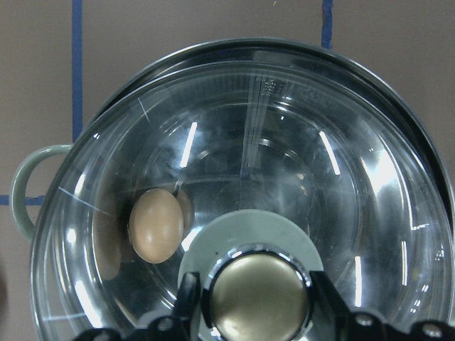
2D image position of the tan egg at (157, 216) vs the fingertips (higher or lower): Higher
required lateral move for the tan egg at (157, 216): Left
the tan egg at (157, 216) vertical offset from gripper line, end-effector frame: 1.2 centimetres up
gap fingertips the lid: 13.8 centimetres
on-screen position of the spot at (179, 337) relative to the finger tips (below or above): Below
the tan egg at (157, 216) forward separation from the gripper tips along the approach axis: 9.4 centimetres
